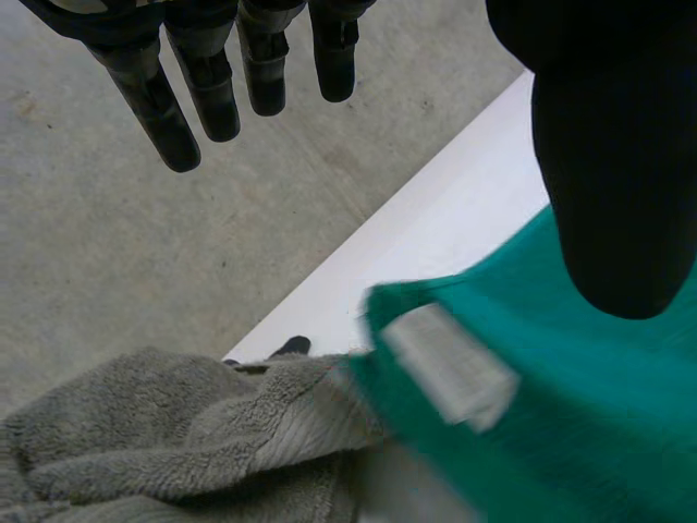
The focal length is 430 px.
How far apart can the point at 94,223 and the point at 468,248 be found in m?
0.483

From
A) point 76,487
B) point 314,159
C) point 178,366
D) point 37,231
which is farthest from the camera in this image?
point 314,159

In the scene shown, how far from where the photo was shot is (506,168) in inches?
17.98

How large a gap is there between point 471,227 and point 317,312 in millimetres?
205

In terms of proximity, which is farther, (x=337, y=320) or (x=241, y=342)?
(x=241, y=342)

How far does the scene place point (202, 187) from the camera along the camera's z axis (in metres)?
0.606

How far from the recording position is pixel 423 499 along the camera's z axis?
0.669 feet

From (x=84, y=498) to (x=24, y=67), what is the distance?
0.559 m

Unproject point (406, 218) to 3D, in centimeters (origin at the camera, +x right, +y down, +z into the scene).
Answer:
(7.4, -6.1, 55.7)

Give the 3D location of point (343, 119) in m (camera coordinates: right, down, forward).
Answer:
(-0.009, -0.229, 0.670)

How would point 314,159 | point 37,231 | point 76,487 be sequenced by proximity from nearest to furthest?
point 76,487
point 37,231
point 314,159

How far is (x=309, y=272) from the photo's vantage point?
0.672 meters

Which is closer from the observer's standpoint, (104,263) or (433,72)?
(104,263)

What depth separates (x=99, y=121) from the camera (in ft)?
1.819

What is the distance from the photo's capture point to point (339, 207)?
68.0cm

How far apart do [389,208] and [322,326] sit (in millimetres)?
265

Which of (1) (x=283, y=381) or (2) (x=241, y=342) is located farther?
(2) (x=241, y=342)

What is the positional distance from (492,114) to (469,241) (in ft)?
1.292

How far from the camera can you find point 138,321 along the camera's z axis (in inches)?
23.30

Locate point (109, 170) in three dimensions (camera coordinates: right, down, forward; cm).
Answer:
(-31.9, -12.6, 56.3)

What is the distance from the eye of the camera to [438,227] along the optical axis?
456mm

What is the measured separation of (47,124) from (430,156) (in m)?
0.555

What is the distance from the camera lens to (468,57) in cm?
73.9
